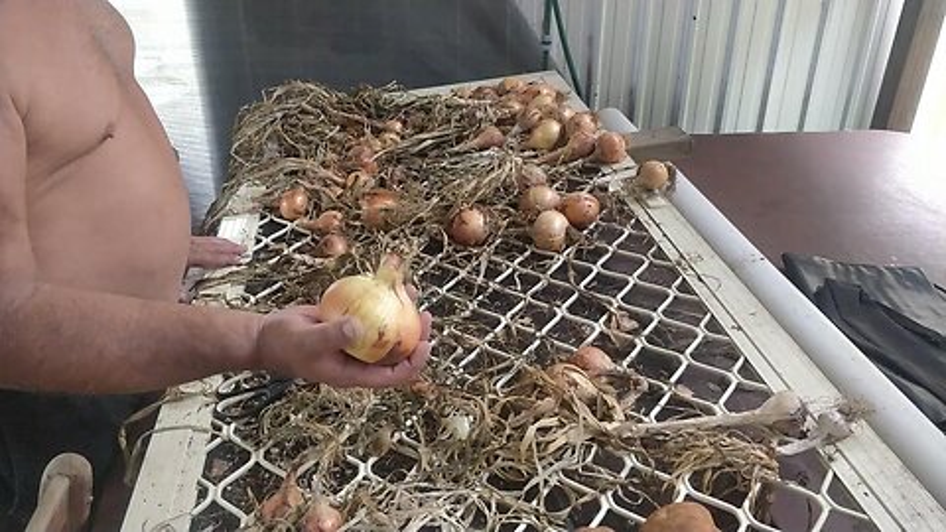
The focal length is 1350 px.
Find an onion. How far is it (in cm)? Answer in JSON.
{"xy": [377, 312], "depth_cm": 125.4}
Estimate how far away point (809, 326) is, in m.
1.468
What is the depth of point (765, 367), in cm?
141.6
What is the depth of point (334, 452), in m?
1.309
